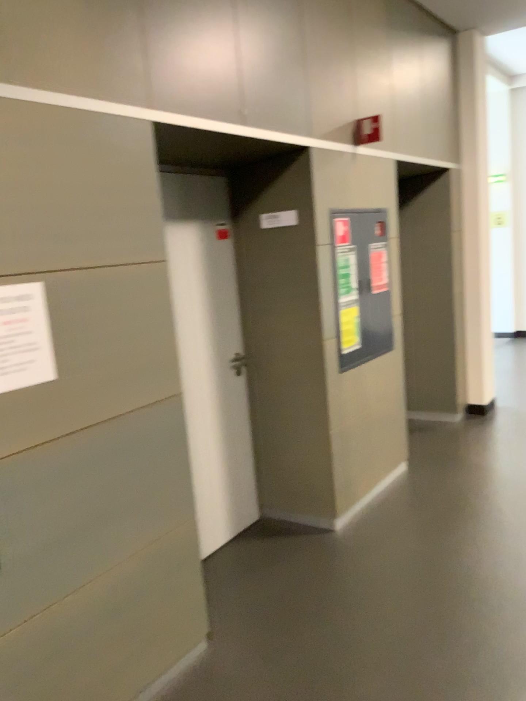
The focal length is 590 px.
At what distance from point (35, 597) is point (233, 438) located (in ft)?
5.36

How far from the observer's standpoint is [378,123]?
3500 mm

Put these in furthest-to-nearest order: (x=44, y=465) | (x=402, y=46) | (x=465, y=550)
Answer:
1. (x=402, y=46)
2. (x=465, y=550)
3. (x=44, y=465)

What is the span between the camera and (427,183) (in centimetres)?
473

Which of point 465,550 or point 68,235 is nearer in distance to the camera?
point 68,235

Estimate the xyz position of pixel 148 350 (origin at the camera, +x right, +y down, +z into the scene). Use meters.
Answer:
(-0.40, 0.03, 2.08)

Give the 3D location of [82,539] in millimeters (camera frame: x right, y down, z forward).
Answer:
(-574, 629, 1881)

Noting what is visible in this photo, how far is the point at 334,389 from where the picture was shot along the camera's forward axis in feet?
10.6

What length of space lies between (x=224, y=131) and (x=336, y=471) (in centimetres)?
188

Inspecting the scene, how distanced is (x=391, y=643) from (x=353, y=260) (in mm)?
1943

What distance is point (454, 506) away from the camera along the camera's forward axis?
344cm

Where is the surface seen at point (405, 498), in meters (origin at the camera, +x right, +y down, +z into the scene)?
(0.88, 0.96, 3.61)

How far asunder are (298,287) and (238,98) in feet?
3.47

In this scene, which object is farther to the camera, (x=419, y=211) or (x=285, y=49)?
(x=419, y=211)

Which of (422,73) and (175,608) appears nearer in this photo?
(175,608)

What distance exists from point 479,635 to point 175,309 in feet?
6.31

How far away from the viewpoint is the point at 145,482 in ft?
6.87

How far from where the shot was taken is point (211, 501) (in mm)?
3131

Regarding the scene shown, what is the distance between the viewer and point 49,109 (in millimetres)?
1737

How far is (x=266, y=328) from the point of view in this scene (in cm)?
334

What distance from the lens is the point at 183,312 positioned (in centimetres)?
290

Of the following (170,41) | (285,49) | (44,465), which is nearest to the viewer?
(44,465)

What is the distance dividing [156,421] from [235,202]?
1539 mm
